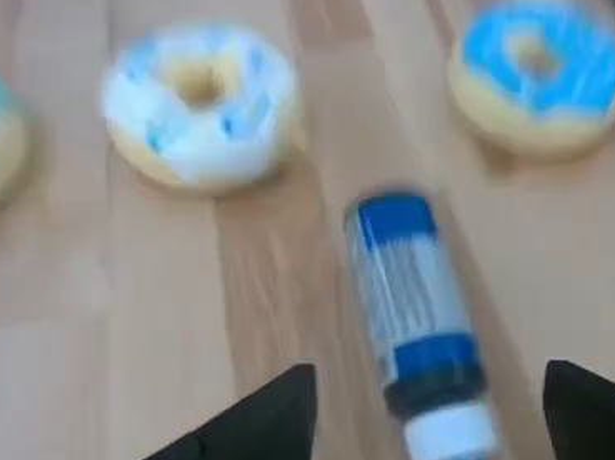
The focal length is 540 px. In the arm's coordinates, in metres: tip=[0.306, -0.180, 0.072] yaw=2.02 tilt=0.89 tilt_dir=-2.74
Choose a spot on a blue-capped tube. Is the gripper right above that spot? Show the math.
Blue-capped tube: pixel (419, 354)
Going straight down, the gripper lands at: (414, 456)
Error right in the image ≈ 0.001 m
Error up in the image ≈ 0.028 m
Image right, in the arm's axes = (cos(yaw), sin(yaw)) = (cos(2.02), sin(2.02)) = (-0.434, 0.901)
Image up, in the arm's axes = (-sin(yaw), cos(yaw)) = (-0.901, -0.434)
Move = error right × image right + error up × image up = 0.001 × (-0.434, 0.901) + 0.028 × (-0.901, -0.434) = (-0.026, -0.011) m
Goal = tip + move = (0.306, -0.180) + (-0.026, -0.011) = (0.280, -0.191) m
Distance to move = √((-0.026)² + (-0.011)²) = 0.028 m
Lined up (within 0.02 m)? 0.028 ≥ 0.02, so no
